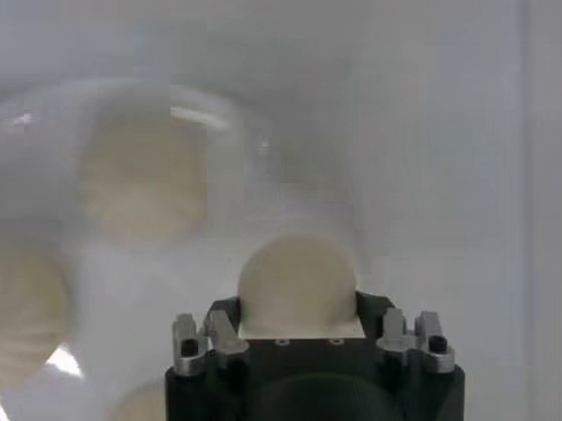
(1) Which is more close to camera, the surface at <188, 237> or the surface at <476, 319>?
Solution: the surface at <188, 237>
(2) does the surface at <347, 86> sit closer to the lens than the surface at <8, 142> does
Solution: no
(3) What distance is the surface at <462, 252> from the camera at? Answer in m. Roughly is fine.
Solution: about 0.34 meters
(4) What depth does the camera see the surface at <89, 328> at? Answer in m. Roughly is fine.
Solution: about 0.25 meters
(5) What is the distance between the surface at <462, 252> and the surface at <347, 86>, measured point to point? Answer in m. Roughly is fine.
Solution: about 0.18 meters
